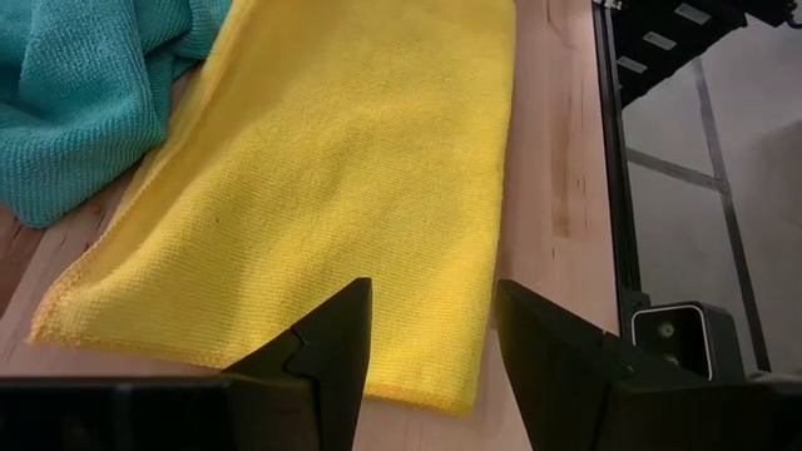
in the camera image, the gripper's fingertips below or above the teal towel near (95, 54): below
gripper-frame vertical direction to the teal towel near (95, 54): up
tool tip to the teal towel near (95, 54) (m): 0.179
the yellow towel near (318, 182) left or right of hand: left
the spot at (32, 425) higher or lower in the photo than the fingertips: lower
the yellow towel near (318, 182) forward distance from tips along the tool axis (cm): 11.3
